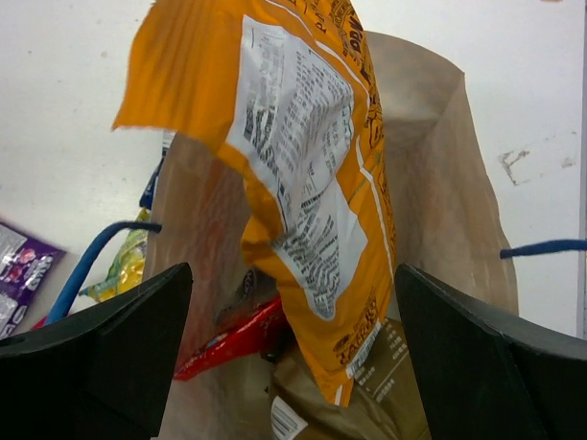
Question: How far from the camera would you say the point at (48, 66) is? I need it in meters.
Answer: approx. 0.493 m

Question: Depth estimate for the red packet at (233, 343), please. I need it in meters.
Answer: approx. 0.261 m

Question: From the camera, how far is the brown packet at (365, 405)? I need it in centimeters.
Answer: approx. 25.2 cm

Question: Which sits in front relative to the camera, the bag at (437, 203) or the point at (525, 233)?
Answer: the bag at (437, 203)

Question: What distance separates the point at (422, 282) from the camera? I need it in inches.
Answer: approx. 4.7 in

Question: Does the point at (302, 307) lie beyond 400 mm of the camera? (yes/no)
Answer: no

